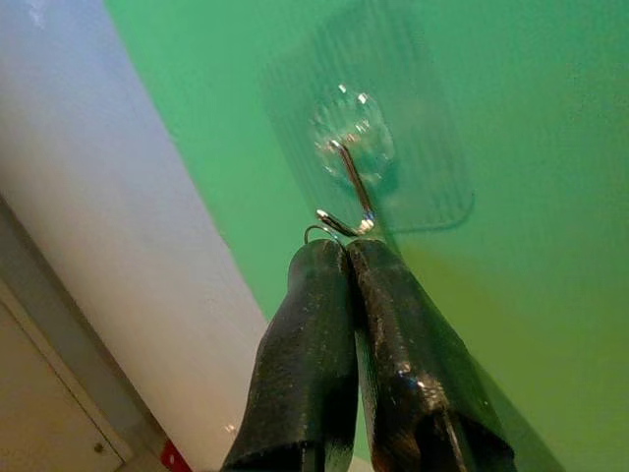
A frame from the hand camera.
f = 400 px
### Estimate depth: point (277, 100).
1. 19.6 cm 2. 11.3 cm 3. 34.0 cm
2

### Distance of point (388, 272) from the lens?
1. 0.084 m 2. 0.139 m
1

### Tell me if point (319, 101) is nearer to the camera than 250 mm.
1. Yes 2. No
1

